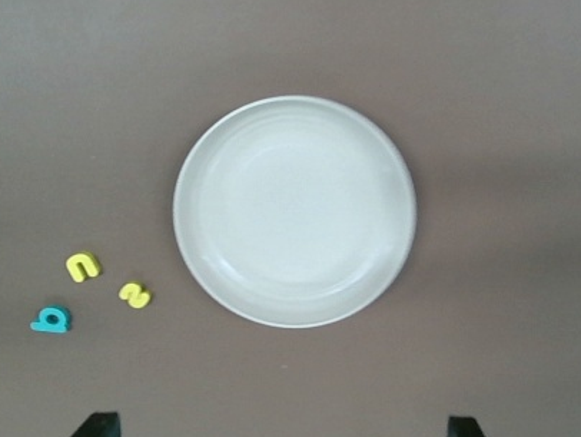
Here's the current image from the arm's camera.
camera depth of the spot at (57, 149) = 19 in
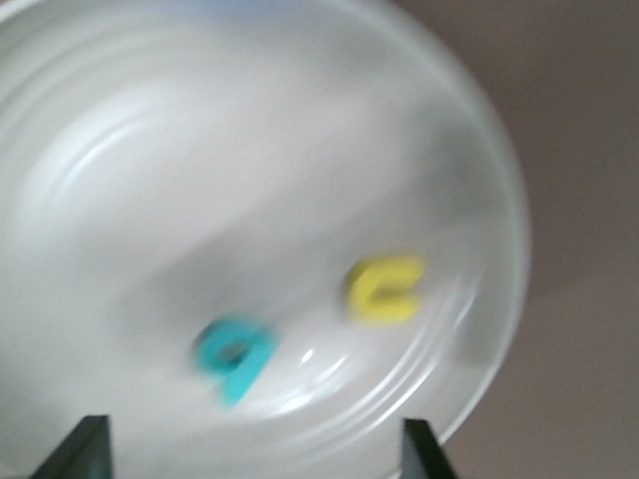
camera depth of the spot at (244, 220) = 7 in
